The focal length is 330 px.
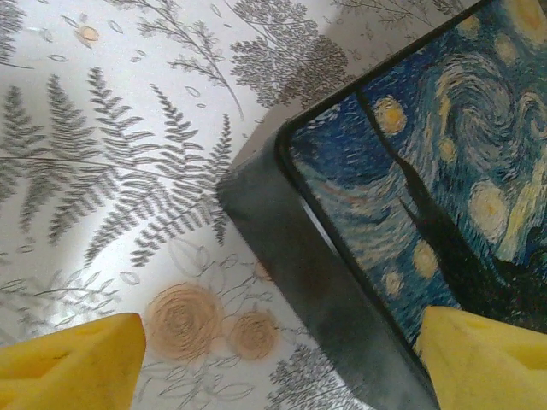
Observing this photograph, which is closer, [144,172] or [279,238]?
[279,238]

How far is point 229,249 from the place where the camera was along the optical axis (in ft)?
0.63

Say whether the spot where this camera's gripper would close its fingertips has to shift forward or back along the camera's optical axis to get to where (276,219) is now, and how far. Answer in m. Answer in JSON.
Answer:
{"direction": "forward", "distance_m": 0.051}

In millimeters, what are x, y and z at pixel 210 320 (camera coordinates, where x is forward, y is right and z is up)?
(182, -36, -63)

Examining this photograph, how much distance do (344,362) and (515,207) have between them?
0.13 m

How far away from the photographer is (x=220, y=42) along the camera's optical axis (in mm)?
208

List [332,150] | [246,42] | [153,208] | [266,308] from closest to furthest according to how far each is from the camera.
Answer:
[332,150], [153,208], [266,308], [246,42]

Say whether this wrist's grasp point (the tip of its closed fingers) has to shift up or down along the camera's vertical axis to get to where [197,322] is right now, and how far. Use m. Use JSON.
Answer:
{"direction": "down", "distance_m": 0.029}

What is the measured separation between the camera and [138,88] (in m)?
0.18

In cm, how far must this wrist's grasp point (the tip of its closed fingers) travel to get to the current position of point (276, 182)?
5.3

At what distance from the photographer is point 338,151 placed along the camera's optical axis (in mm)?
128

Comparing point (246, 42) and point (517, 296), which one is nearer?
point (517, 296)

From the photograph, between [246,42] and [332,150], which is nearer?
[332,150]

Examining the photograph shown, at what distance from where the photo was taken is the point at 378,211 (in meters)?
0.13

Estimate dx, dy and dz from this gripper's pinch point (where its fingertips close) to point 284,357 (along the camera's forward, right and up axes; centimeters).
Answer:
(10.4, 0.3, -5.6)

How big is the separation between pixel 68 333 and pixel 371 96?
13.3 centimetres

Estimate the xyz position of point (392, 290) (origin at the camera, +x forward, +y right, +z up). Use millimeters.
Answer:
(130, 46, -34)

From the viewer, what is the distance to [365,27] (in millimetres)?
269

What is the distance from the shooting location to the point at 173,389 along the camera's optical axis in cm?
16.8

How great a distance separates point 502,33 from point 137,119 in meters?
0.22

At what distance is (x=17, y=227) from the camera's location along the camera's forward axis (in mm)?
149

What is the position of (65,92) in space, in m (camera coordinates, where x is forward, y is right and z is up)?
(0.166, -0.106, 0.057)

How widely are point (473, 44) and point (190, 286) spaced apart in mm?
203

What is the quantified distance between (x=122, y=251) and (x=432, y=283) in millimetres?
147

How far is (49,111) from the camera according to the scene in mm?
162

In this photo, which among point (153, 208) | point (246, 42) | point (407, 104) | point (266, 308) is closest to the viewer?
point (407, 104)

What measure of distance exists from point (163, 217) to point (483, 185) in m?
0.17
